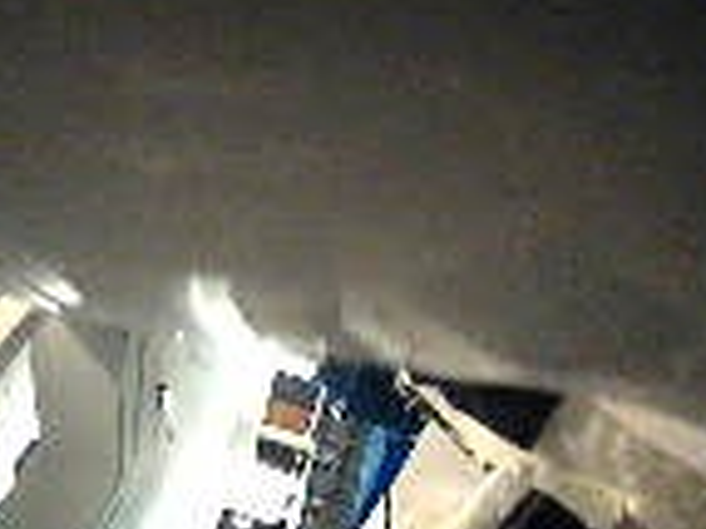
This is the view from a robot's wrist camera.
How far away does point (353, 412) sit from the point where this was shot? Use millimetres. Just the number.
1768
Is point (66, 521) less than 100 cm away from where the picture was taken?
nope
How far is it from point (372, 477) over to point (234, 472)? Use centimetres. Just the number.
436.0
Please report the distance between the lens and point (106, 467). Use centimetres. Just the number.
299.0
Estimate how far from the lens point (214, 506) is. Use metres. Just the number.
4.828
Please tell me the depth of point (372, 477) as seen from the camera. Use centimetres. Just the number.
189.6
